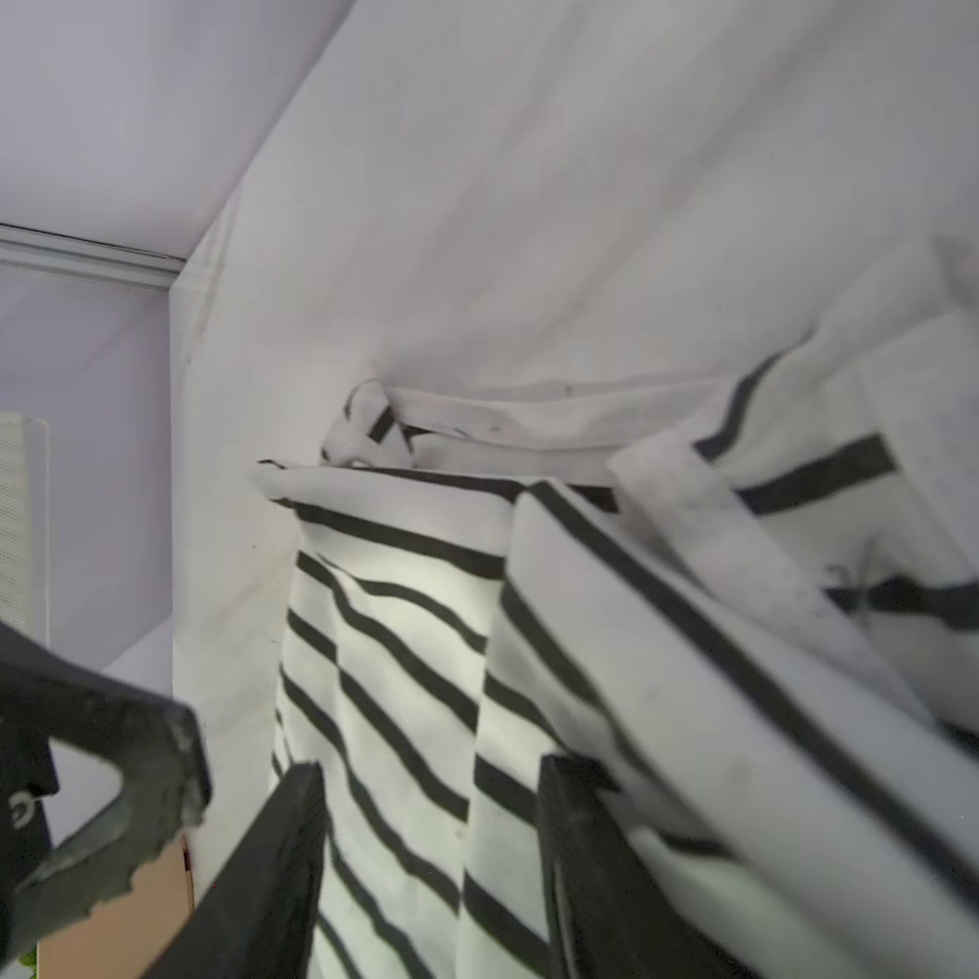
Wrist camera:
Identify whether the end effector should move up or down in the wrist image to point at the striped cloth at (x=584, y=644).
Up.
What lateral offset separates the striped cloth from the gripper's fingertips? I need it in inches.
Right by 1.0 inches.
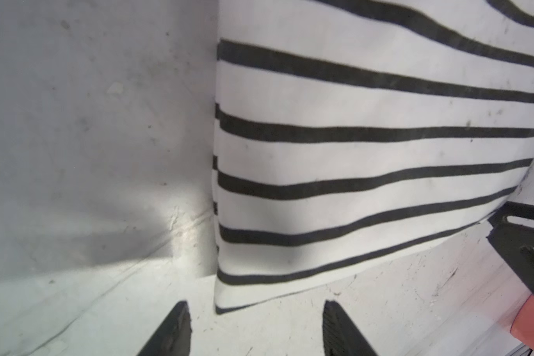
Identify whether the end effector should move up or down in the wrist image to point at the striped cloth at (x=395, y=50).
Up.
What lateral offset separates the striped cloth from the gripper's fingertips? I need it in inches.
Right by 1.8 inches.
